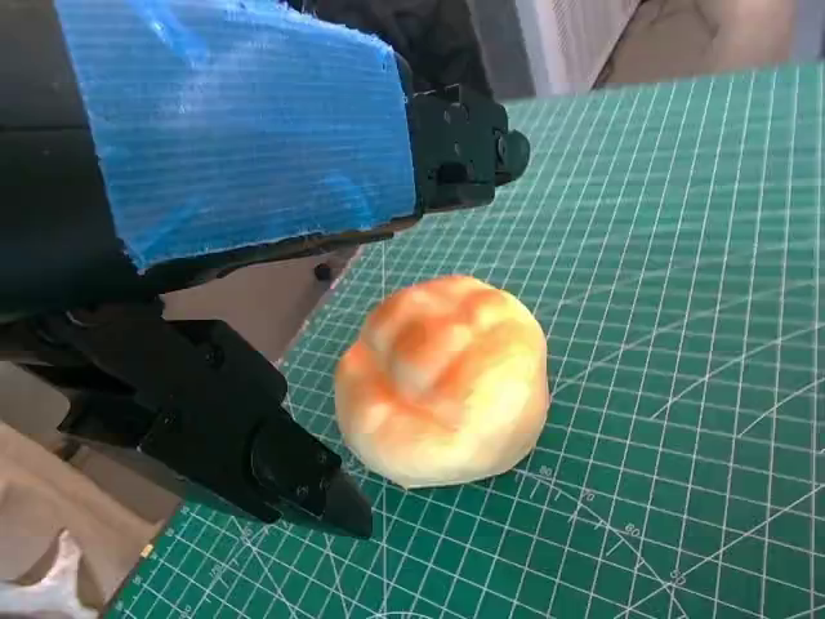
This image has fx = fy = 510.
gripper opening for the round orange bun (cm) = 7.4
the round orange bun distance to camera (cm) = 15.9
